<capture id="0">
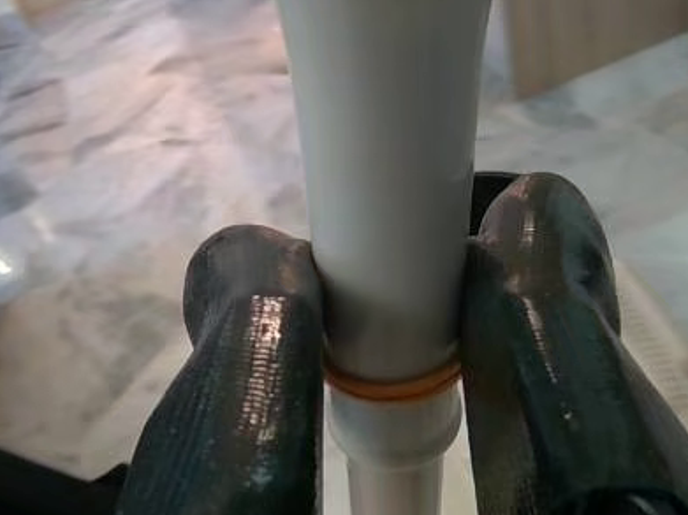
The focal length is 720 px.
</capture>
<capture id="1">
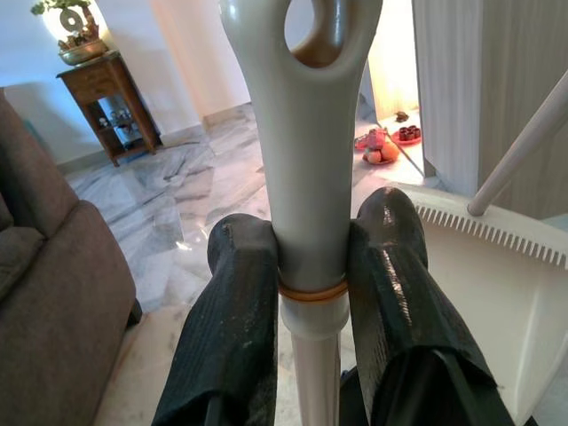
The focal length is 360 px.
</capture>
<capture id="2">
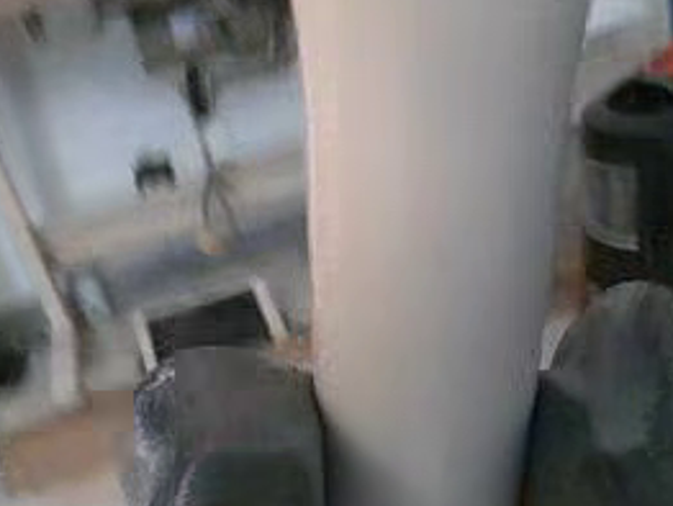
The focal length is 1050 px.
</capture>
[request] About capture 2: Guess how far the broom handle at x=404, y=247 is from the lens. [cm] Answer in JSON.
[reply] {"value_cm": 7.9}
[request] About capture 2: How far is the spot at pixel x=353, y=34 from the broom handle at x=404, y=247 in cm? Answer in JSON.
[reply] {"value_cm": 1.6}
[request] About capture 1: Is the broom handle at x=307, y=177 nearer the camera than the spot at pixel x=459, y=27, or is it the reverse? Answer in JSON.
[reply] {"value": "broom handle at x=307, y=177"}
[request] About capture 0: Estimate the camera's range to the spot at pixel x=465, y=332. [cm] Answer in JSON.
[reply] {"value_cm": 9.1}
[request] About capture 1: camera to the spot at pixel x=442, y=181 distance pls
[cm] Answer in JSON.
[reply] {"value_cm": 134.3}
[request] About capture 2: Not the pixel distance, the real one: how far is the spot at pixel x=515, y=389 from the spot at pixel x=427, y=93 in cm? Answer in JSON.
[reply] {"value_cm": 2.9}
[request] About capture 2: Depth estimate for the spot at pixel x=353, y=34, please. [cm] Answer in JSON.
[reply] {"value_cm": 7.2}
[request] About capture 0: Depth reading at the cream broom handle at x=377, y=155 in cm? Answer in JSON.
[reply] {"value_cm": 7.6}
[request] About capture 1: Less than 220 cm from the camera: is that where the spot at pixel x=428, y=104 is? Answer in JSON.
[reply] {"value": true}
